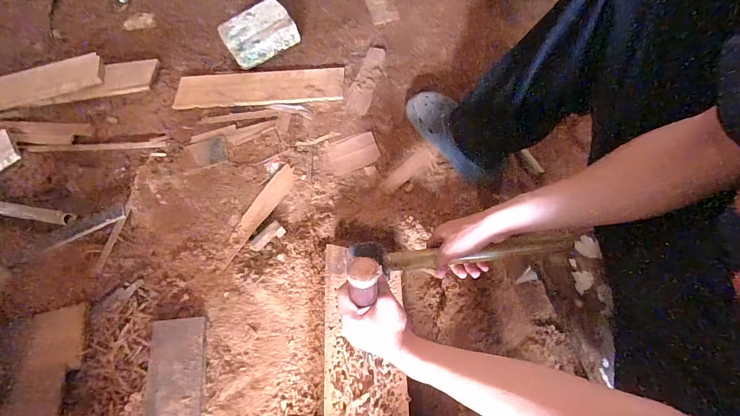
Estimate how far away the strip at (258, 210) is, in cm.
73.4
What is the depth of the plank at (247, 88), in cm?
87.3
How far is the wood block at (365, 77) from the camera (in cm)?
88.2
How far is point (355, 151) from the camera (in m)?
0.783
